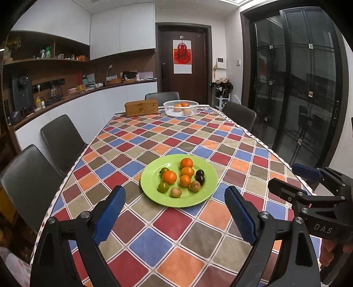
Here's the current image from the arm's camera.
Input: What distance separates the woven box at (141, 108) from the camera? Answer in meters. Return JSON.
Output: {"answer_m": 0.967}
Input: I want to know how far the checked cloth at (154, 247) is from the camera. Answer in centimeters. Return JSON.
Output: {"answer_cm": 22.2}
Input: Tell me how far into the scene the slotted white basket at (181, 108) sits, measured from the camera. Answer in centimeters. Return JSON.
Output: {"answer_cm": 85.9}
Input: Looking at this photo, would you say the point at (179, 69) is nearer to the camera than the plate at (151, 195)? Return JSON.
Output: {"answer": false}
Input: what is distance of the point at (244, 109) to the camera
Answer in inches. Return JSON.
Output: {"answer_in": 30.4}
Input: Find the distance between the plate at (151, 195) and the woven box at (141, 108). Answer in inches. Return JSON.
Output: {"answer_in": 31.3}
